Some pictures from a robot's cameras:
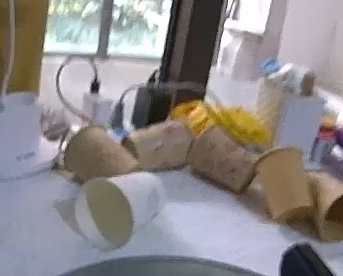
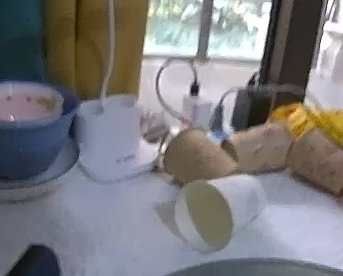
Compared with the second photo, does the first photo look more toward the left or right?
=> right
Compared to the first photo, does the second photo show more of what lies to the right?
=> no
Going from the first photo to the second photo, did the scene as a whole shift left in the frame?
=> no
